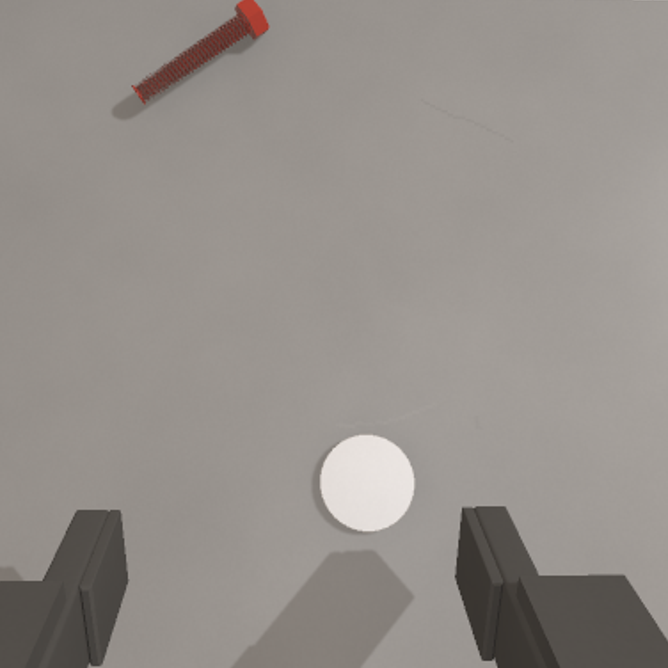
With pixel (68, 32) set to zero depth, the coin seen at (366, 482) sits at -2.8 centimetres.
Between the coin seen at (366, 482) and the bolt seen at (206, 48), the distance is 11.7 centimetres.
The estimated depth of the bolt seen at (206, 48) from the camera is 17.1 centimetres.
